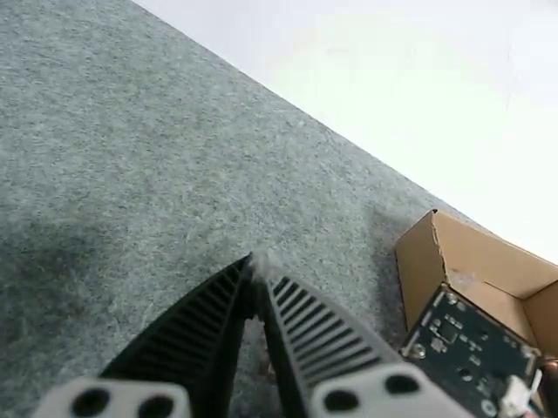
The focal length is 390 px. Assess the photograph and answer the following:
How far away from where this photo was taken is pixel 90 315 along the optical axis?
0.645 feet

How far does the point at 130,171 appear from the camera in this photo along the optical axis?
0.879ft

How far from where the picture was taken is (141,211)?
0.824 ft

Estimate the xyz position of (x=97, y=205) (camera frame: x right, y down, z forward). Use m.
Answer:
(-0.110, -0.002, 0.239)

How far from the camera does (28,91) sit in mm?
273

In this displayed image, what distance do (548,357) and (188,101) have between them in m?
0.378

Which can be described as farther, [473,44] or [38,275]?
[473,44]

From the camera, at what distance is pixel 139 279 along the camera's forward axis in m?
0.220

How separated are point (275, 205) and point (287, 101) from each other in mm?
169

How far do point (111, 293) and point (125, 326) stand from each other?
2.0cm

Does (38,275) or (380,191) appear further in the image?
(380,191)

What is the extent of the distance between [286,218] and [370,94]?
0.181 meters

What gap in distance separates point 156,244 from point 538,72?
354 mm

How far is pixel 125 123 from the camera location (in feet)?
0.972

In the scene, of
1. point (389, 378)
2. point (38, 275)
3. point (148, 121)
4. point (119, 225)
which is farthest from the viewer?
point (148, 121)

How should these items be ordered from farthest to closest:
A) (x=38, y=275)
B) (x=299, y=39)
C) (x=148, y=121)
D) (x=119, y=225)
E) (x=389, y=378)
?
1. (x=299, y=39)
2. (x=148, y=121)
3. (x=119, y=225)
4. (x=38, y=275)
5. (x=389, y=378)

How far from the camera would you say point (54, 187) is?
234mm

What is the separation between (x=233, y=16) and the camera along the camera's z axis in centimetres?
40.5

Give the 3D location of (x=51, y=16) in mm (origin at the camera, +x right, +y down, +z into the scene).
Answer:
(-197, -167, 341)

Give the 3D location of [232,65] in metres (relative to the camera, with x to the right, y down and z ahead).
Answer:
(-0.051, -0.156, 0.432)

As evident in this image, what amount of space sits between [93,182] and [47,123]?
57mm

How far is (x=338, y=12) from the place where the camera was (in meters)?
0.372

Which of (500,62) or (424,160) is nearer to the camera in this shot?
(500,62)
